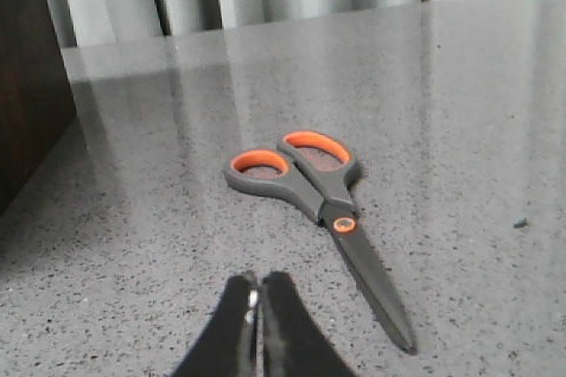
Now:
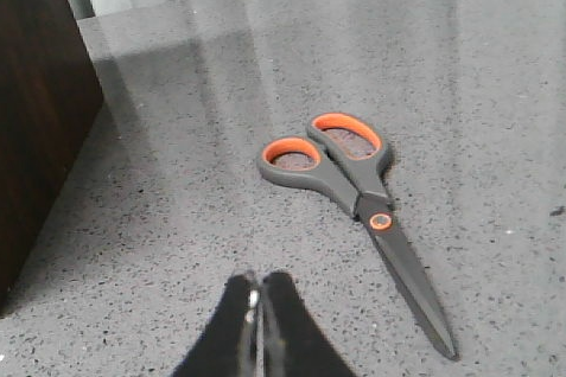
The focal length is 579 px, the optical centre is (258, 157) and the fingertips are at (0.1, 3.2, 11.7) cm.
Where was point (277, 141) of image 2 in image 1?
[246, 153]
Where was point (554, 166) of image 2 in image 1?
[518, 186]
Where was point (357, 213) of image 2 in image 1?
[322, 218]
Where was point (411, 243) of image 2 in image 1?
[374, 247]
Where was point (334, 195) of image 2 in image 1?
[299, 201]
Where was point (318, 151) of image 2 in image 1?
[287, 162]
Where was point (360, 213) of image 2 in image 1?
[324, 217]
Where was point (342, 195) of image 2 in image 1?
[307, 200]
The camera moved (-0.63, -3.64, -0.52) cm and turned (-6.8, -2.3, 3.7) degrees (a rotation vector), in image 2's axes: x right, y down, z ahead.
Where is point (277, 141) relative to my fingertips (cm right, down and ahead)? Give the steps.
In image 1: (246, 153)
Lens distortion: small
With the camera's turn undone = (246, 153) rotated by (6.8, 2.3, -3.7) degrees = (267, 84)
Shift in y = 84 - 141 = -57 px
Pixels from centre = 84 - 157 = -73 px
Depth = (focal length * move down - pixels from centre * move ahead) / shift = (579 * (-3.64) - (-73) * (-0.52)) / (-57) = (-2107.56 - 37.96) / (-57) = -2145.52 / (-57) = 37.6 cm
Right of the camera = (x - centre x) * depth / focal length = (277 - 258) * 37.6 / 579 = 1.2 cm
Down from the camera = (y - centre y) * depth / focal length = (141 - 157) * 37.6 / 579 = -1.0 cm
Offset = (right, down, depth) - fingertips = (1.2, -1.0, 37.6) - (0.1, 3.2, 11.7) = (1.1, -4.2, 25.9) cm
Would the fingertips close on that exact spot? no
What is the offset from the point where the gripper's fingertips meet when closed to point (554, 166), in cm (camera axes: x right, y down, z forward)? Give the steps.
In image 1: (518, 186)
Lens distortion: small
With the camera's turn undone = (518, 186) rotated by (6.8, 2.3, -3.7) degrees = (546, 99)
Shift in y = 99 - 166 = -67 px
Pixels from centre = 99 - 157 = -58 px
Depth = (focal length * move down - pixels from centre * move ahead) / shift = (579 * (-3.64) - (-58) * (-0.52)) / (-67) = (-2107.56 - 30.16) / (-67) = -2137.72 / (-67) = 31.9 cm
Right of the camera: about 16.1 cm
Down from the camera: about 0.5 cm
Offset = (right, down, depth) - fingertips = (16.1, 0.5, 31.9) - (0.1, 3.2, 11.7) = (16.0, -2.7, 20.2) cm
Would the fingertips close on that exact spot? no
